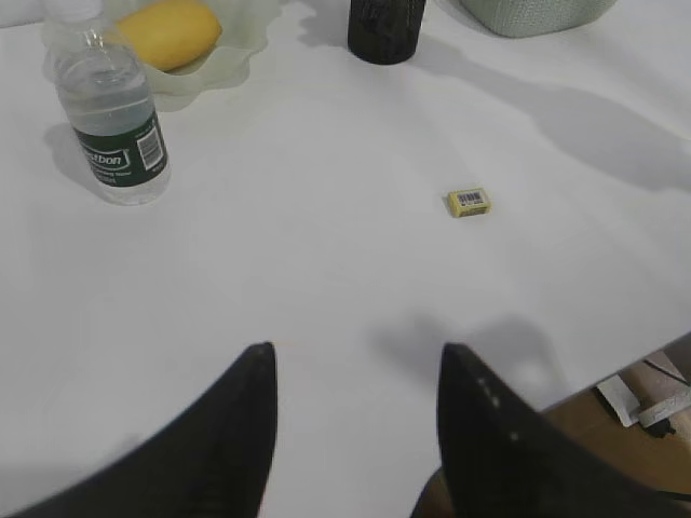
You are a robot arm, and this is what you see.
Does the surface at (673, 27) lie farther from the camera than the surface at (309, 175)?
Yes.
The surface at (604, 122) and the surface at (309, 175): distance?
Roughly 30.9 centimeters.
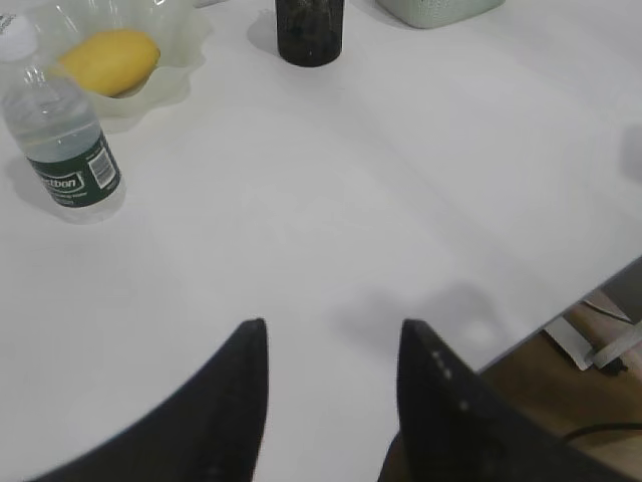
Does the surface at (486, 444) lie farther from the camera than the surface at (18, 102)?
No.
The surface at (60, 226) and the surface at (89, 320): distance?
Roughly 10.2 centimeters.
